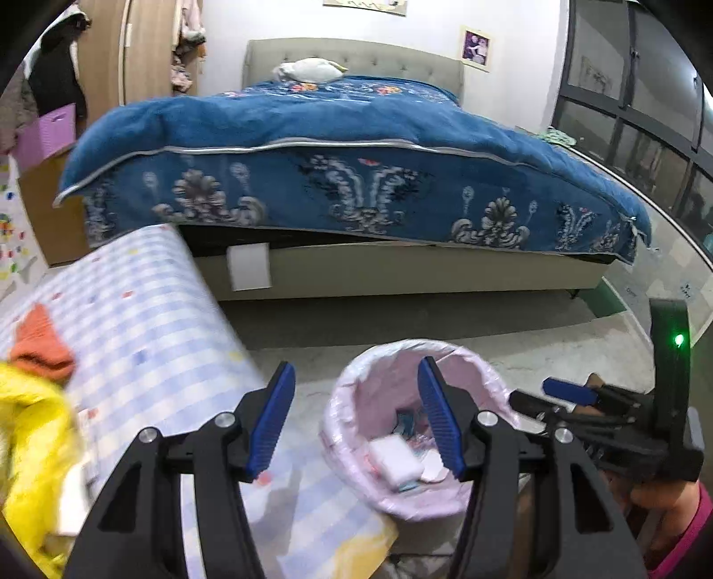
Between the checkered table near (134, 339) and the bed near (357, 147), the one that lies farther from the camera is the bed.
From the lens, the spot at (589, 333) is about 85.9cm away.
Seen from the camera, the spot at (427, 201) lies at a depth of 47.7cm.
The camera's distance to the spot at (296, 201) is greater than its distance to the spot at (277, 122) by 9.6cm.
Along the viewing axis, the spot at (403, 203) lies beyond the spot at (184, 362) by 29.0cm.
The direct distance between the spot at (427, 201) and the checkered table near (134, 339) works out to 49.3cm.
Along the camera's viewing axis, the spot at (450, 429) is 7.6cm out.
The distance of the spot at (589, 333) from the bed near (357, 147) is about 117.5cm.
